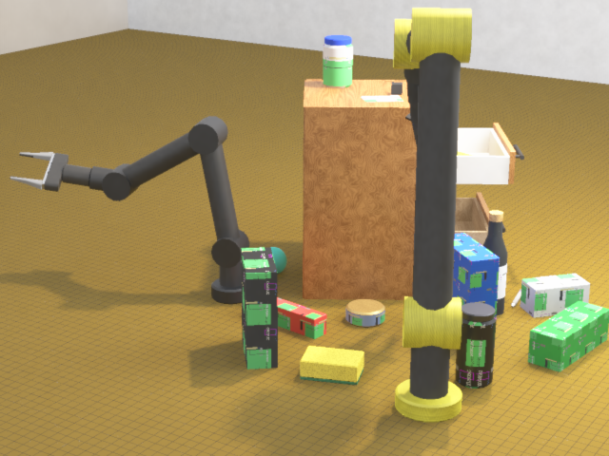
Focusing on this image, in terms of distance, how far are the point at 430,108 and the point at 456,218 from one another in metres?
0.89

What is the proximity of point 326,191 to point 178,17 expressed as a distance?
12.230 feet

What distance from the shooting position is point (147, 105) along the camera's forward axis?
4.55 metres

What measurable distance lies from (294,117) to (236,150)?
1.704ft

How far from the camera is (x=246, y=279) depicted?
89.44 inches

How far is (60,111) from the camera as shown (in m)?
4.46

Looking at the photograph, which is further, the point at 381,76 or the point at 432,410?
the point at 381,76

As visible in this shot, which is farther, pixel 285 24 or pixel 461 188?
pixel 285 24

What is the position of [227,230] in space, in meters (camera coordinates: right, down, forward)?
(-0.170, 0.005, 2.615)

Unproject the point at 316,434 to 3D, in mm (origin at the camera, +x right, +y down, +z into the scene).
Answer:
(21, 367, 2083)

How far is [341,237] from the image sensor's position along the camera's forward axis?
2.64 meters

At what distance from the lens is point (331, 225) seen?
2627 mm

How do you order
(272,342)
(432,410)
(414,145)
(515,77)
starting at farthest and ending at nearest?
(515,77), (414,145), (272,342), (432,410)

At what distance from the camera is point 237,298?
2648mm

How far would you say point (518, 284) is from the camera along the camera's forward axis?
2.78 m

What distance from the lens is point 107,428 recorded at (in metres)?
2.10

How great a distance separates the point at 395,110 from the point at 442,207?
526 mm
